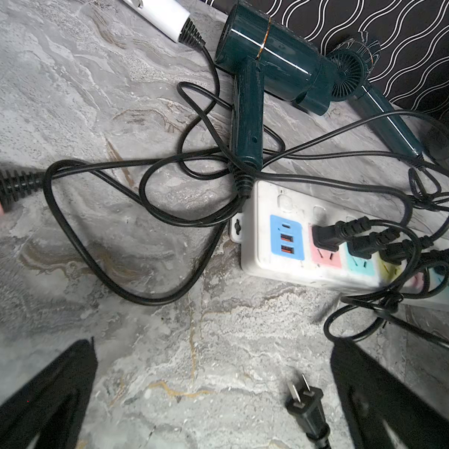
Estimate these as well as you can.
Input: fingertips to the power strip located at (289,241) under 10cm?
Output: no
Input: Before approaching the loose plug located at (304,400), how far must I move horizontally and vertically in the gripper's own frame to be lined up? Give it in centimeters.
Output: 6.8cm right, 11.7cm down
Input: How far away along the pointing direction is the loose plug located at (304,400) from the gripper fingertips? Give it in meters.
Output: about 0.047m
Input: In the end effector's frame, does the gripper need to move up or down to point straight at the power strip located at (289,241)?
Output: down
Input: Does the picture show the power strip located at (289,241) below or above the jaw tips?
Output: above
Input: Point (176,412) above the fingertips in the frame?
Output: no
